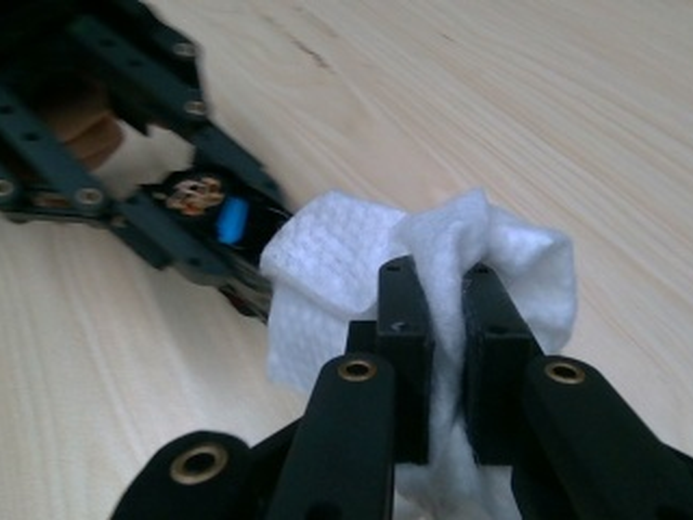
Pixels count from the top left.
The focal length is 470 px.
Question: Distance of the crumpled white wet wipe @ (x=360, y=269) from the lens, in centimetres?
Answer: 11.7cm

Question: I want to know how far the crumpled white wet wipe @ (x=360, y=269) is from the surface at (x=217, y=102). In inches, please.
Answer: 8.9in

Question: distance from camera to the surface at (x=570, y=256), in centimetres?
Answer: 10.8cm

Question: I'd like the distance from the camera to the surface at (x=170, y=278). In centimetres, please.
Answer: 22.2cm

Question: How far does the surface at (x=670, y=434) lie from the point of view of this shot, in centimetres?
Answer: 15.1cm

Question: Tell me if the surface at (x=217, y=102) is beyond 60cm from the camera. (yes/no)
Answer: No

